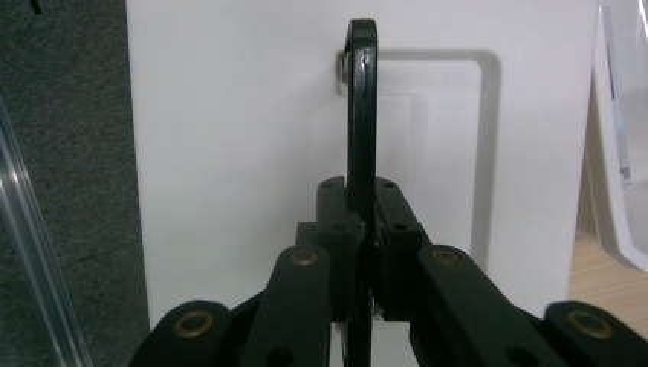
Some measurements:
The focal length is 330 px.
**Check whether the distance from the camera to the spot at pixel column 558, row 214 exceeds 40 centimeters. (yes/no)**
no

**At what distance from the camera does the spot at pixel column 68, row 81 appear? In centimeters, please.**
87.7 centimeters

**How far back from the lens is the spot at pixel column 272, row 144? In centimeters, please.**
16.0 centimeters

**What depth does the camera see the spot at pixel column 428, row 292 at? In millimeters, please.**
67 millimeters

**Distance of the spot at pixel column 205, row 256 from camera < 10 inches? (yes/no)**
yes

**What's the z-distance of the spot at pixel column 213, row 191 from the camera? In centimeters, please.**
16.2 centimeters

